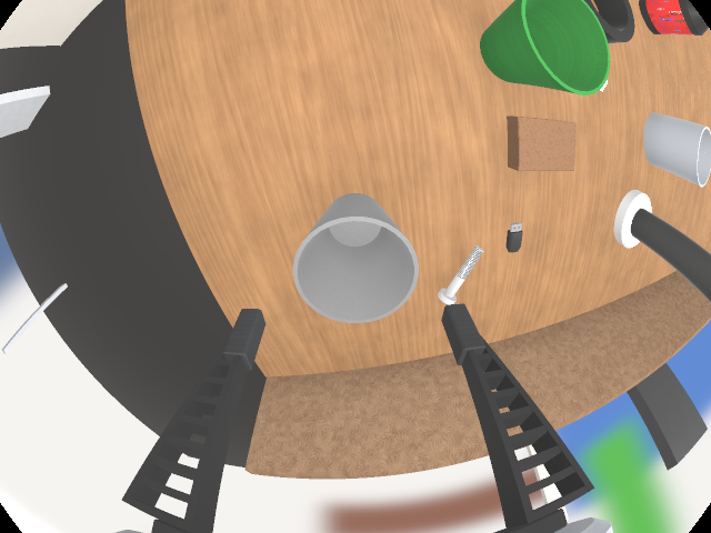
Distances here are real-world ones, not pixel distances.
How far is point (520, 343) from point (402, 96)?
39.2cm

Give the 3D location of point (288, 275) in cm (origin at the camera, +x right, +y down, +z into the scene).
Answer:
(-7.6, 1.1, 29.2)

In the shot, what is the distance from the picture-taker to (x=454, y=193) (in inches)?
9.62

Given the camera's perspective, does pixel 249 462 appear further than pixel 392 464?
Yes

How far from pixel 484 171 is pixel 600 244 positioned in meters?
0.241

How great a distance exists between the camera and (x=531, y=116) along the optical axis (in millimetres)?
197

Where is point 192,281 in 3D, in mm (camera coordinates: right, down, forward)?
(-995, 92, 1413)

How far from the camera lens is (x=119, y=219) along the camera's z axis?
1.179 meters

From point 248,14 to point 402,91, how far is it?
165mm

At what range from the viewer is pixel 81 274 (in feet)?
4.559

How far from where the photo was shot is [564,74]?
0.432 feet

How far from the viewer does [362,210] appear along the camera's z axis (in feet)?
0.557

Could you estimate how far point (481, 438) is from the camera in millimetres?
257

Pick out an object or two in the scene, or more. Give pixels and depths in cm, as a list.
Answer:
- bolt [459, 279]: 27.7 cm
- plug [514, 238]: 25.7 cm
- cup [356, 262]: 24.9 cm
- box [540, 144]: 19.3 cm

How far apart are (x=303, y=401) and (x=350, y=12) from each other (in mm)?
481

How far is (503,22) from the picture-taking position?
11.1 cm

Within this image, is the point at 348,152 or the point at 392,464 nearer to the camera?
the point at 348,152
